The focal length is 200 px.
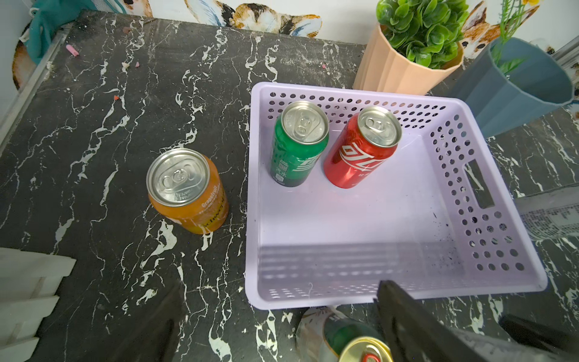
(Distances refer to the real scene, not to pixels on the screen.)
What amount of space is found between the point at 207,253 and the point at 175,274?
42mm

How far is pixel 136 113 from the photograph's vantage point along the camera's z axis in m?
0.33

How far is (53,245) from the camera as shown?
0.25 m

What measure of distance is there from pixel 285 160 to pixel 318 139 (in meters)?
0.05

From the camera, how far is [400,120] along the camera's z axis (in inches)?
13.79

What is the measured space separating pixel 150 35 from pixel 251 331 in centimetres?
50.9

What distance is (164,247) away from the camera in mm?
262

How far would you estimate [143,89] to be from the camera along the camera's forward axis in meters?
0.35

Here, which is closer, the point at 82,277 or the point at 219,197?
the point at 219,197

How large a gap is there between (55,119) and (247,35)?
1.180 ft

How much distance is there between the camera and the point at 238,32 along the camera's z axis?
43.3 cm

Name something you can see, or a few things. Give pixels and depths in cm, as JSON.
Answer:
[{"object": "orange can", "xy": [187, 191], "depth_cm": 17.9}]

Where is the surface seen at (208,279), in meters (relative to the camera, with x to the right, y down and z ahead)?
(-0.095, 0.122, 0.256)

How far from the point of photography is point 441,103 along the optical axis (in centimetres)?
31.8

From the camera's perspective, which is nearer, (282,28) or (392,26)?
(392,26)

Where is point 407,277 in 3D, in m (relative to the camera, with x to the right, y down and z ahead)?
(0.176, 0.135, 0.288)

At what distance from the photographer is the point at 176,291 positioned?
3.35 inches

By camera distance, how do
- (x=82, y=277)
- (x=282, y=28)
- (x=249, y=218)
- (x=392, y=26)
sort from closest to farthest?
(x=249, y=218)
(x=82, y=277)
(x=392, y=26)
(x=282, y=28)
